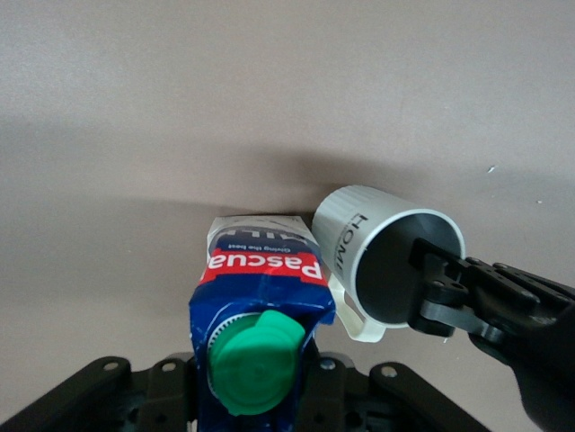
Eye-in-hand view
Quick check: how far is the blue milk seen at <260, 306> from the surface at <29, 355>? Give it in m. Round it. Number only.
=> 0.30
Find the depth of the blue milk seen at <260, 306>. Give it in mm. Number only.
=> 116
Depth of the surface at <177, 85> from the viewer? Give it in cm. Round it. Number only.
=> 26
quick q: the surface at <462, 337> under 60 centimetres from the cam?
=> Yep.
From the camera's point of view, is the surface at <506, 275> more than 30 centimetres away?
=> Nope.
